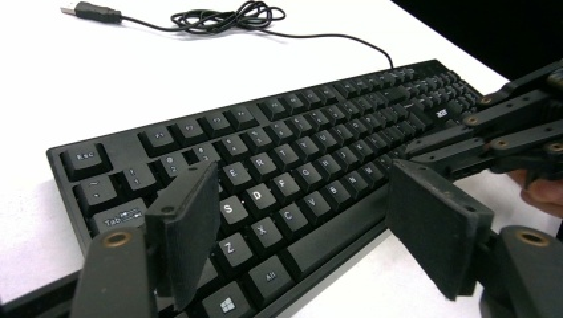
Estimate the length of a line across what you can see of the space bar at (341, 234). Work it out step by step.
Physical size: about 1.6 cm
Endpoints: (331, 219), (347, 244)
Size in pixels = sqrt((347 - 331)^2 + (244 - 219)^2) = 30 px
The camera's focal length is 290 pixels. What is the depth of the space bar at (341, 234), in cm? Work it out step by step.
Depth = focal length * physical size / size in pixels = 290 * 1.6 / 30 = 15.5 cm
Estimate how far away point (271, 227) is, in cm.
15.4
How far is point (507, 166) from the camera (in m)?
0.16
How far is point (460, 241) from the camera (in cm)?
6.8
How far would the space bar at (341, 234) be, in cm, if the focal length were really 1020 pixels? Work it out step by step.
Depth = focal length * physical size / size in pixels = 1020 * 1.6 / 30 = 54.4 cm
